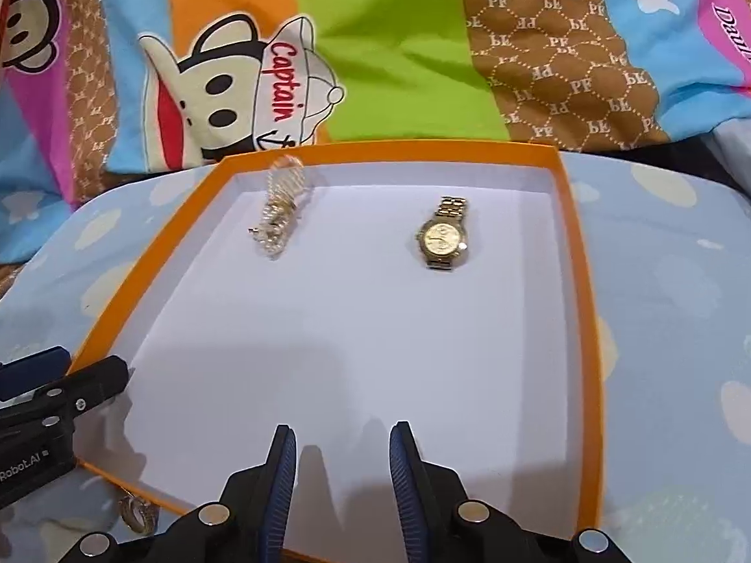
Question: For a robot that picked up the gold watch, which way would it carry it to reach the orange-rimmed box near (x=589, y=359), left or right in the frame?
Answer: Right

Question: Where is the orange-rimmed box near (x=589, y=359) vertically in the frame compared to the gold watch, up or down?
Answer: Down

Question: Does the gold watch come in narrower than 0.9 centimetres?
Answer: No

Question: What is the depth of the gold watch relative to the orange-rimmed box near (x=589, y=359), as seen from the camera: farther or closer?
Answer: Farther

